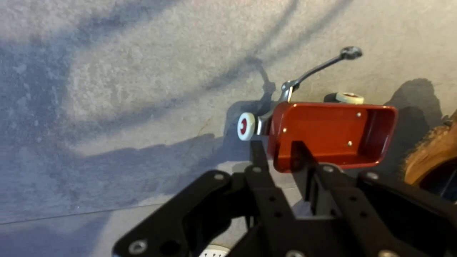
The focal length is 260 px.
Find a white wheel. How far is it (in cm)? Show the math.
Position in the image: (246, 121)
Opposite edges: (246, 112), (246, 140)
Size in pixels = 140 - 112 = 28 px
Physical size ≈ 2.0 cm
Distance from the camera = focal length * physical size / size in pixels = 260 * 2.0 / 28 = 18.6 cm
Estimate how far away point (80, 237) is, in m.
0.198
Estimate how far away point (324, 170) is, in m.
0.128
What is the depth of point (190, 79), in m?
0.178
